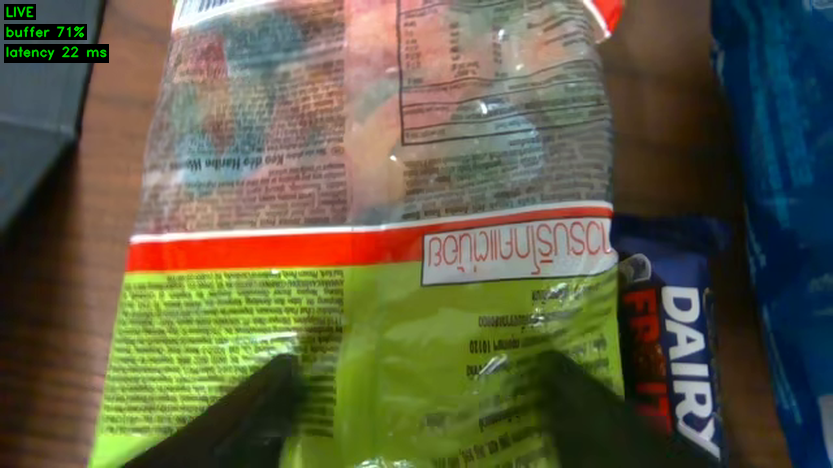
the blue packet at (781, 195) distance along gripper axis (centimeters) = 3
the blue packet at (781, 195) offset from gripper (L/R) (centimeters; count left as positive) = -9
